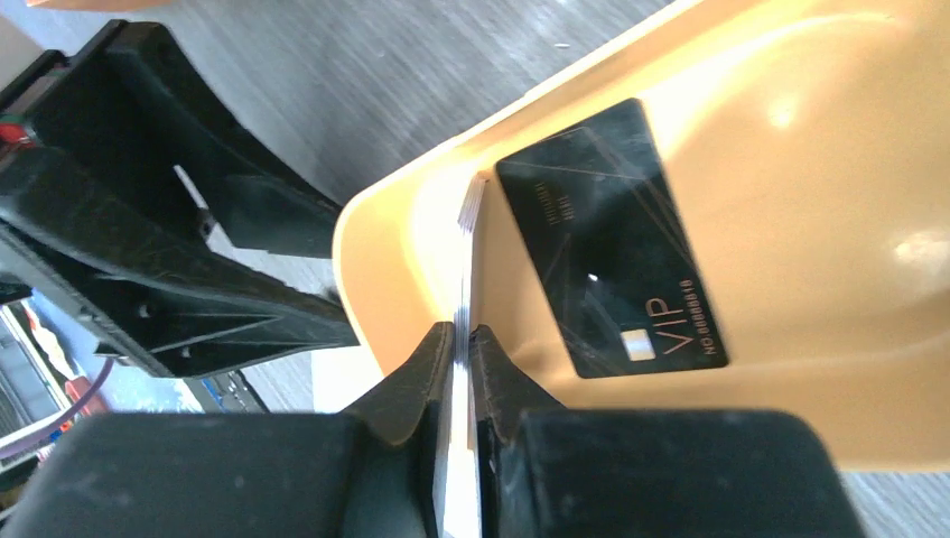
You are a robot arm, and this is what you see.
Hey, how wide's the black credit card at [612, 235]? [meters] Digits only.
0.051
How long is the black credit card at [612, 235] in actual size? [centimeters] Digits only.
8.4
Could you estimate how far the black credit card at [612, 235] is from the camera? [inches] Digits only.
6.1
